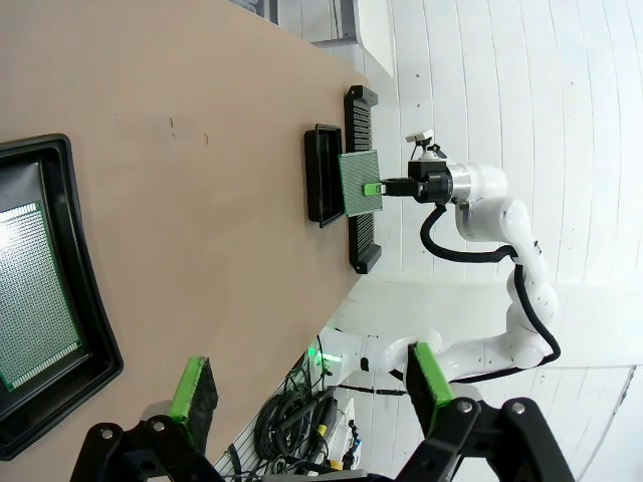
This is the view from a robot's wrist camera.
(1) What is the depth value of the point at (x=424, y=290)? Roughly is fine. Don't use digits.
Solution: Two hundred eight centimetres.
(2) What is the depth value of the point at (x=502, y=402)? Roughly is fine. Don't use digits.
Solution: Two hundred six centimetres.
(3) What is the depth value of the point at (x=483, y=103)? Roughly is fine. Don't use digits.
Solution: One hundred seventy-seven centimetres.
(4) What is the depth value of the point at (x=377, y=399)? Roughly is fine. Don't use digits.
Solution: Two hundred thirty-nine centimetres.
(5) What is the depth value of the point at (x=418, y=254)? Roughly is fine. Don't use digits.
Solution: Two hundred seven centimetres.
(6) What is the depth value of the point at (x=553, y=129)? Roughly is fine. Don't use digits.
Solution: One hundred sixty-six centimetres.
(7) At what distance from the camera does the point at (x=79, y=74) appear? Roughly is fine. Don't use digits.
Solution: Twenty-two centimetres.
